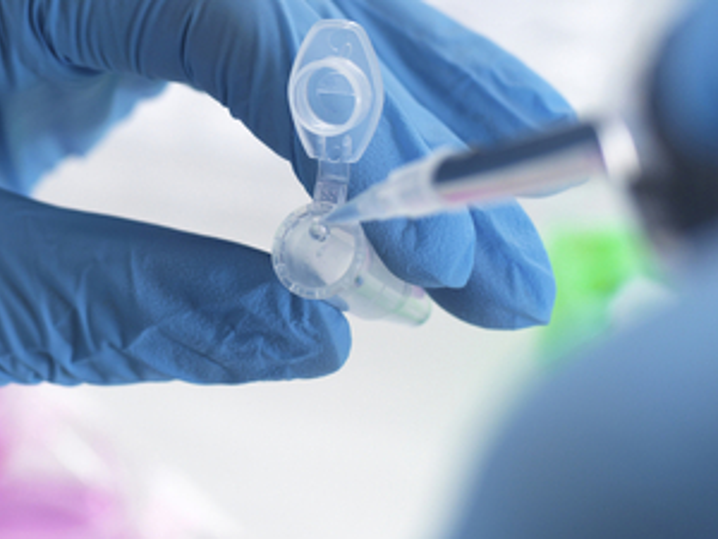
How much is the width of the plastic microcentrifuge tube?
1.3 centimeters
Report the longest visible dimension of the plastic microcentrifuge tube.
4.6 centimeters
Which lies at a shorter distance from the camera: the plastic microcentrifuge tube or the pipette?
The pipette
